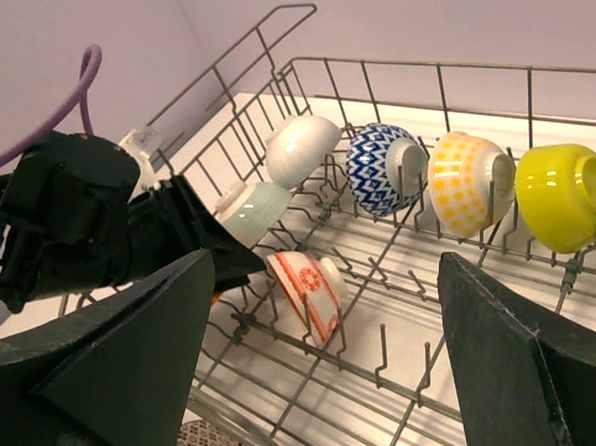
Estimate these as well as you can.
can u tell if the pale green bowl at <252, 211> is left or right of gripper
left

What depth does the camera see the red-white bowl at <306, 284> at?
48.6 centimetres

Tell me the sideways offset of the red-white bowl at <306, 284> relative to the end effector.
left by 2.9 centimetres

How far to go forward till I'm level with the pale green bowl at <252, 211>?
27.7 centimetres

